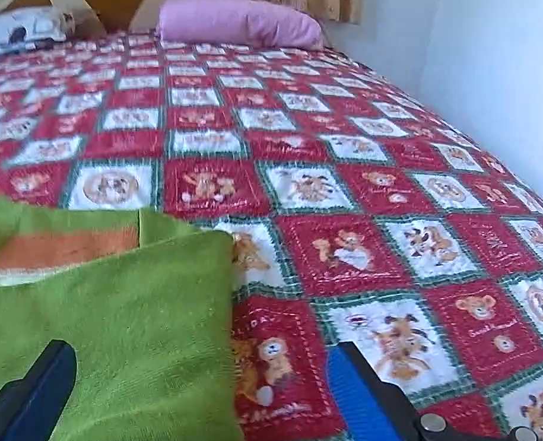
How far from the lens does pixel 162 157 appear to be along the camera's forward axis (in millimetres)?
351

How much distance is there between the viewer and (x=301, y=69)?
0.83 meters

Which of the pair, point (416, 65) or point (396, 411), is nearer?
point (396, 411)

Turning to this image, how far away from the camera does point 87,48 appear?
92.8 centimetres

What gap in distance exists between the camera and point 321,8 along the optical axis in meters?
1.41

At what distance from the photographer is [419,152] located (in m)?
0.47

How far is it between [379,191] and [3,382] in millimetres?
357

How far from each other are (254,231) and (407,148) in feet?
0.96

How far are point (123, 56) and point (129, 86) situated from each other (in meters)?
0.35

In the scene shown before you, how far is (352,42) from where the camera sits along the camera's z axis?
1.62 meters

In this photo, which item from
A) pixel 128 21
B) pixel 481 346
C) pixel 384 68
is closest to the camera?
pixel 481 346

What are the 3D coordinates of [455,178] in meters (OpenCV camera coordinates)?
(0.242, -0.057, 0.433)

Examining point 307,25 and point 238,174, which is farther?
point 307,25

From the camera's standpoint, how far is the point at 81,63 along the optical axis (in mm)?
754

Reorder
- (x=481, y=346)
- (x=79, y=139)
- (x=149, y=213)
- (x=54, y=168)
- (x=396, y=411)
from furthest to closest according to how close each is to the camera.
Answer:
(x=79, y=139)
(x=54, y=168)
(x=149, y=213)
(x=481, y=346)
(x=396, y=411)

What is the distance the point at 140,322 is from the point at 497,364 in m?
0.23

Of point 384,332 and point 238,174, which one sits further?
point 238,174

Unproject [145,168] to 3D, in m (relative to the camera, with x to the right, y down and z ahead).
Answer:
(-0.119, -0.051, 0.331)

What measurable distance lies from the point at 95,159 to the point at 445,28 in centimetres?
193.8

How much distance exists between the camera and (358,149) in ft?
1.42

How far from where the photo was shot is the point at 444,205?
368 millimetres

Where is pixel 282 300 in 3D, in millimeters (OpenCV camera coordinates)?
(8, 49, 223)

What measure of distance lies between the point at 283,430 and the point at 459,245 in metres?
0.25
